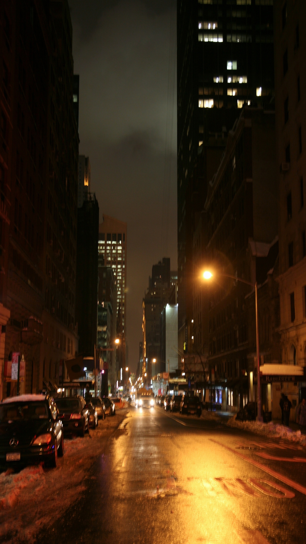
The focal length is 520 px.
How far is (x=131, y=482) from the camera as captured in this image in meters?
11.3

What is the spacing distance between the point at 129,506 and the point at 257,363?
24.8m

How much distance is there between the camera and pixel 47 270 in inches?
2111

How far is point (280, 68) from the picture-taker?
41.3 m

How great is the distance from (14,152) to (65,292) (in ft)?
112

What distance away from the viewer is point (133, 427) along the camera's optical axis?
1160 inches

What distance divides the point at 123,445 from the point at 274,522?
12.2m

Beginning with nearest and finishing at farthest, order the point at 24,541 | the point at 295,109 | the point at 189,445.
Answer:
the point at 24,541, the point at 189,445, the point at 295,109

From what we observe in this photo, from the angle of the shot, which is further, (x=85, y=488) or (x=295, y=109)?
(x=295, y=109)

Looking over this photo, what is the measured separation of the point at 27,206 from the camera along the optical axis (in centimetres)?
4206

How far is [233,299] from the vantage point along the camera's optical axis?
57.8 meters

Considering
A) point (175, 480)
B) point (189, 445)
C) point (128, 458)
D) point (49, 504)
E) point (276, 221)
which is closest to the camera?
point (49, 504)

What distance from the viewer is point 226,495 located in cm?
955

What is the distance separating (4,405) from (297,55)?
33.1m

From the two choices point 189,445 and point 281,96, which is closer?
point 189,445

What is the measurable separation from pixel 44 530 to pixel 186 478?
15.2ft

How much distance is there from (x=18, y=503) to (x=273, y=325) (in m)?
32.8

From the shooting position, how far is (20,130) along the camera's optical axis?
39188 millimetres

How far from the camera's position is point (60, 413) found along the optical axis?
1691 cm

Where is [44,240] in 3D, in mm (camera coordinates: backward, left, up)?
(-50812, 10638, 3128)

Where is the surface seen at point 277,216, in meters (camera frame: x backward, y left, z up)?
(-50.81, -12.25, 5.45)

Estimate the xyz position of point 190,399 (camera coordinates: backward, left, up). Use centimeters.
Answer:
(-4609, -333, -1142)
